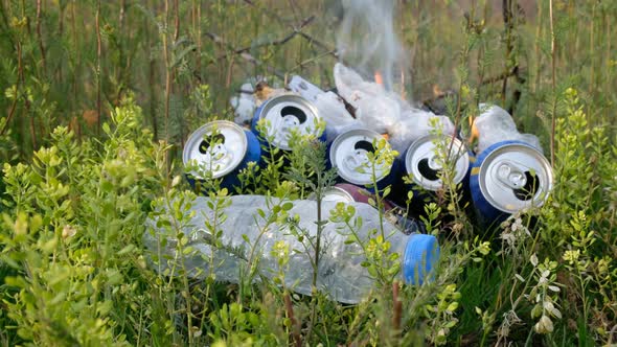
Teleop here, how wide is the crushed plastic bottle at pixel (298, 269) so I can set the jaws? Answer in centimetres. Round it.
About 6 cm, judging by the image.
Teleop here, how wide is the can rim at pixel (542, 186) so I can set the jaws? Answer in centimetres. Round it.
About 5 cm, judging by the image.
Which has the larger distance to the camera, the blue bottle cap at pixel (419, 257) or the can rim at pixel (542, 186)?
The can rim is further away.
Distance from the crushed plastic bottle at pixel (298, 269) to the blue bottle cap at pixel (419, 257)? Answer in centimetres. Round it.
About 11 cm apart.
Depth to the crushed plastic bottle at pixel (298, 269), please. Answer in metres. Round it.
Around 0.69 m.
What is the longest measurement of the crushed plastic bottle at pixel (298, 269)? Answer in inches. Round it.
Looks like 8 in.
